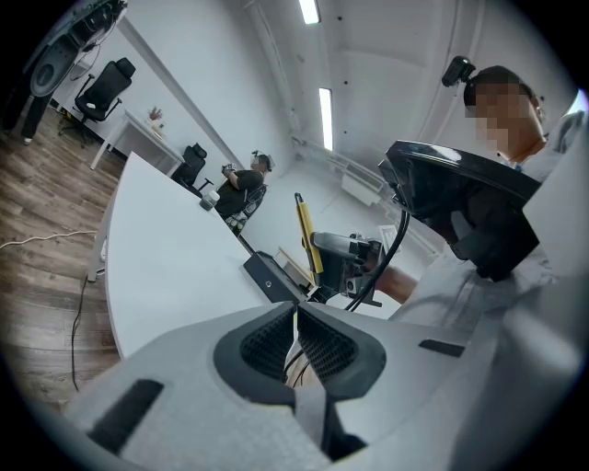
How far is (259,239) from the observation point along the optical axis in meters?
3.669

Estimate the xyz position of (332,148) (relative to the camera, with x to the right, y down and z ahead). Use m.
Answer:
(0.771, -1.744, 2.509)

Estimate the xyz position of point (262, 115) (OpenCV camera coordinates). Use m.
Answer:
(-0.717, -2.677, 2.520)

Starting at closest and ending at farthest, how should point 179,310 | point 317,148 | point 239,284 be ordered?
1. point 179,310
2. point 239,284
3. point 317,148

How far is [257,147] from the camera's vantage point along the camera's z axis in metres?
3.024

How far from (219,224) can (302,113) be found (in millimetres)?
3416

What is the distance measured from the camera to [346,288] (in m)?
0.241

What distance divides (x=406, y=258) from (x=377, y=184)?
76.16 inches

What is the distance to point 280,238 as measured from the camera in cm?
357.9

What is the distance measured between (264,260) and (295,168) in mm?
4240

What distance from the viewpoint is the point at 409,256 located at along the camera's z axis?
2828 millimetres

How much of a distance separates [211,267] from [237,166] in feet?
11.181

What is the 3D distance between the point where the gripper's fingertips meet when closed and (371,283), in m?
0.161

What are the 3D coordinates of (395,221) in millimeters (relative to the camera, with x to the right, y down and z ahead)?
(2425, -315, 2921)

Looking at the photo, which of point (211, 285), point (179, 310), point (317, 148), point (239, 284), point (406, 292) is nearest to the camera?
point (179, 310)

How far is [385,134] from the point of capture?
1.971 m

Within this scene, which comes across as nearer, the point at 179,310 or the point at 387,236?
the point at 179,310

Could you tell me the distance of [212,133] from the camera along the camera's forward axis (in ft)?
6.994

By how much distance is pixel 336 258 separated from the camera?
23.3 cm

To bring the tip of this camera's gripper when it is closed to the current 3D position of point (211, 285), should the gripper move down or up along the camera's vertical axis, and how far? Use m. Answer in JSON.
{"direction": "down", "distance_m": 0.065}

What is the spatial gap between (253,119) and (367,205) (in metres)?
3.343

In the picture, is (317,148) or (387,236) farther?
(317,148)

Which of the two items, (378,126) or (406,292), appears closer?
(406,292)

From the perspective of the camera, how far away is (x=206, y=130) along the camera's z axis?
6.574ft

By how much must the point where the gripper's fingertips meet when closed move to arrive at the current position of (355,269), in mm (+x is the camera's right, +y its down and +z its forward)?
(102, 9, 125)

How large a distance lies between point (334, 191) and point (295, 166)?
1509 millimetres

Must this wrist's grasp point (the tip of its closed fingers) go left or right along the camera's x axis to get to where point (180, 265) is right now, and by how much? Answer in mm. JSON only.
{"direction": "left", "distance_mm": 253}
